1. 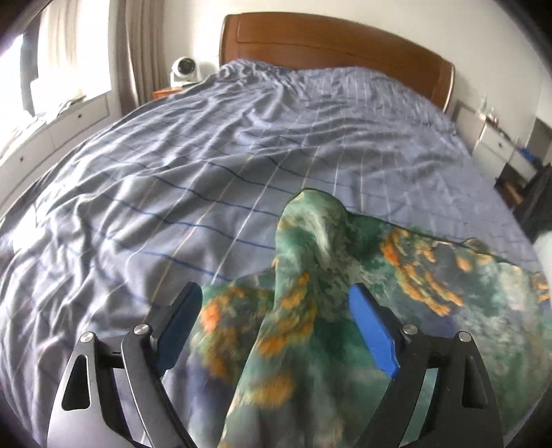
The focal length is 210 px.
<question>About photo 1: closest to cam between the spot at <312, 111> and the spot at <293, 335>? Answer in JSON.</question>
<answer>{"answer": "spot at <293, 335>"}</answer>
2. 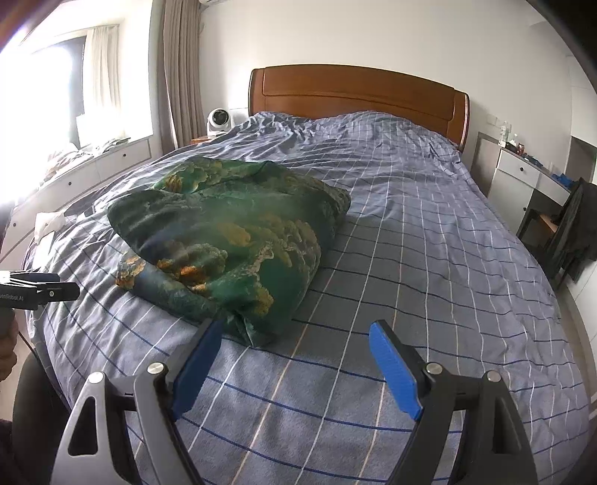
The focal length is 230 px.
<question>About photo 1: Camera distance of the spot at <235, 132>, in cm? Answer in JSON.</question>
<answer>{"answer_cm": 42.4}</answer>
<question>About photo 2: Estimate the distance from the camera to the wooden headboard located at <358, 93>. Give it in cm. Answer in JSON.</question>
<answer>{"answer_cm": 132.9}</answer>
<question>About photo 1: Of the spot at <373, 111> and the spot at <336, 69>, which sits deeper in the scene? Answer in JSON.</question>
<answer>{"answer": "spot at <336, 69>"}</answer>
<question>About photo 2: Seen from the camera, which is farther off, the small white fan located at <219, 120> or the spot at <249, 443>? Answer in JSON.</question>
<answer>{"answer": "small white fan located at <219, 120>"}</answer>
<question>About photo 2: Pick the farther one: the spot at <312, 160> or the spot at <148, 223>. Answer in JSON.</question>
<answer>{"answer": "spot at <312, 160>"}</answer>
